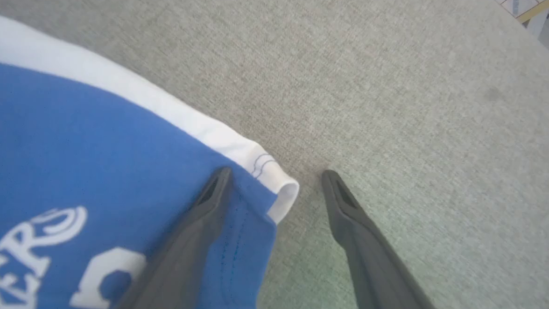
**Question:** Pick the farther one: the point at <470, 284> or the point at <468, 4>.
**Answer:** the point at <468, 4>

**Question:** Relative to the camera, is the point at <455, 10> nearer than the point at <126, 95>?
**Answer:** no

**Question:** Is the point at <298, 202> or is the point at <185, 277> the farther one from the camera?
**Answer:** the point at <298, 202>

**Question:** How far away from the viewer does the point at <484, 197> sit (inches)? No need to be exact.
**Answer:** about 5 inches

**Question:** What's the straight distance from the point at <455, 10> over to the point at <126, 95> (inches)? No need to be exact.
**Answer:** about 7 inches

